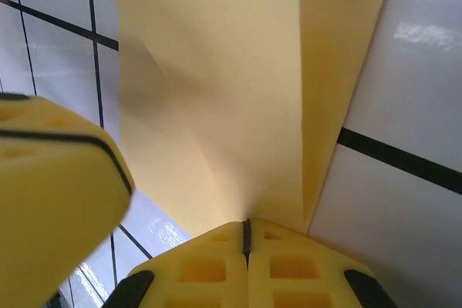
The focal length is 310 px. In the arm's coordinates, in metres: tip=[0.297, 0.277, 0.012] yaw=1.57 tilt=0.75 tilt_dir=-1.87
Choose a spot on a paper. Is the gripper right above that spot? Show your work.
Paper: pixel (245, 33)
Spot straight below the gripper: (253, 234)
Offset right in the image ≈ 0.002 m
Offset up in the image ≈ 0.060 m
Image right, in the arm's axes = (cos(yaw), sin(yaw)) = (cos(1.57), sin(1.57)) = (0.001, 1.000)
Image up, in the arm's axes = (-sin(yaw), cos(yaw)) = (-1.000, 0.001)
Move = offset right × image right + offset up × image up = 0.002 × (0.001, 1.000) + 0.060 × (-1.000, 0.001) = (-0.060, 0.002) m
New position = tip + move = (0.297, 0.277) + (-0.060, 0.002) = (0.237, 0.279) m
Distance to move = √((-0.060)² + 0.002²) = 0.060 m
Lined up (within 0.02 m)? 0.060 ≥ 0.02, so no
